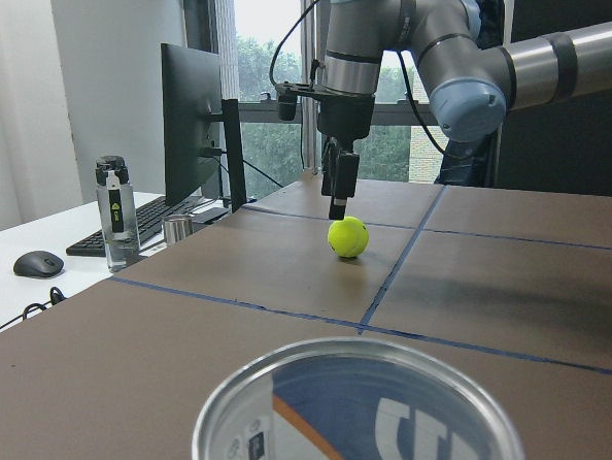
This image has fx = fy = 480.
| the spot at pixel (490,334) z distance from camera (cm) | 55.4 |
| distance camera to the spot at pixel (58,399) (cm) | 45.9 |
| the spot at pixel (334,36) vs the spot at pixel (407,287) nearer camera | spot at pixel (334,36) |
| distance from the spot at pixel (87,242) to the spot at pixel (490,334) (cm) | 95.3 |
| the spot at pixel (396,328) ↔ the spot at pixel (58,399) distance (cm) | 36.5 |
